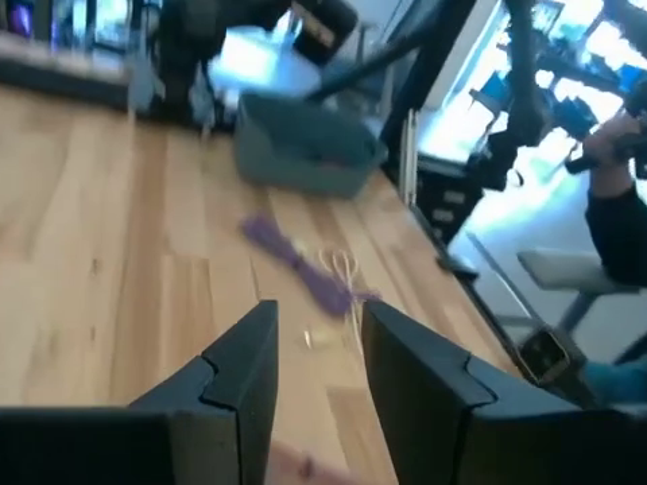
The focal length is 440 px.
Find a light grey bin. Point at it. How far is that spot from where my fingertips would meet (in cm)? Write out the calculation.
Where the fingertips would meet: pixel (323, 323), depth: about 11.0 cm
Light grey bin: pixel (326, 143), depth: about 68.9 cm
Forward = object depth - fingertip depth = 68.9 - 11.0 = 57.9 cm
Right of the fingertips: about 5.8 cm
Down from the fingertips: about -18.2 cm
Distance = sqrt(forward^2 + right^2 + down^2) = sqrt(57.9^2 + 5.8^2 + (-18.2)^2) = 61.0 cm
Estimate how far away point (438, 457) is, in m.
0.067
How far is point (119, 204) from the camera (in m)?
0.465
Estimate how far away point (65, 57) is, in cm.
69.6
